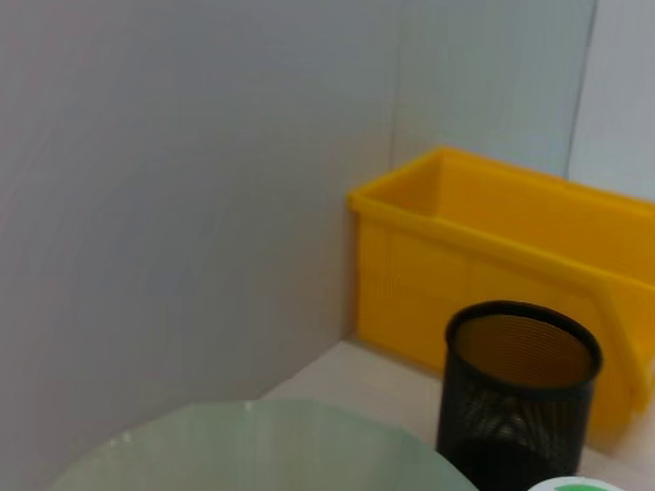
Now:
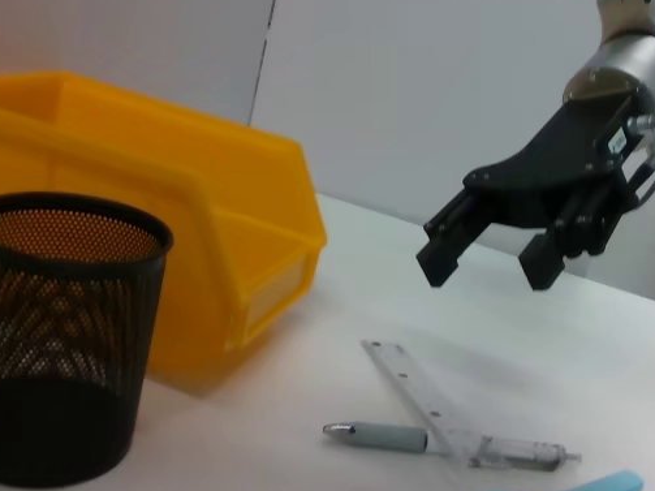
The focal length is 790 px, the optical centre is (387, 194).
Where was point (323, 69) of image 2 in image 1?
[650, 84]
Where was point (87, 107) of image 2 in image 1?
[467, 179]
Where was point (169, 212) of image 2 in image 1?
[575, 304]
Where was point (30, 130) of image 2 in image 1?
[453, 235]
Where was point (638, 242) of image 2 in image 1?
out of view
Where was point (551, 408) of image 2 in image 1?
out of view
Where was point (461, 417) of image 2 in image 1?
out of view
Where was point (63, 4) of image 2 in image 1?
[443, 95]
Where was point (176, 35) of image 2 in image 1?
[520, 86]
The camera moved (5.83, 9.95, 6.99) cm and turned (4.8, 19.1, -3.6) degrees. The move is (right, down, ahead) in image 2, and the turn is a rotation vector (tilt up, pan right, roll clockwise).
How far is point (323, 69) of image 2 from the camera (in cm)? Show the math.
In image 1: (650, 84)
Lens distortion: small
With the camera's turn undone = (650, 84) rotated by (-4.8, -19.1, 3.6) degrees = (381, 163)
Disparity in y = 163 - 69 = 94 px
Pixels from centre = 163 - 194 = -31 px
Depth = (focal length * move down - pixels from centre * move ahead) / disparity = (790 * 9.95 - (-31) * 6.99) / 94 = (7860.5 - (-216.69)) / 94 = 8077.19 / 94 = 85.9 cm
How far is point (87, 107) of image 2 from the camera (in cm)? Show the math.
In image 1: (467, 179)
Lens distortion: small
With the camera's turn undone = (467, 179) rotated by (-4.8, -19.1, 3.6) degrees = (199, 243)
Disparity in y = 243 - 107 = 136 px
Pixels from centre = 243 - 194 = 49 px
Depth = (focal length * move down - pixels from centre * move ahead) / disparity = (790 * 9.95 - 49 * 6.99) / 136 = (7860.5 - 342.51) / 136 = 7517.99 / 136 = 55.3 cm
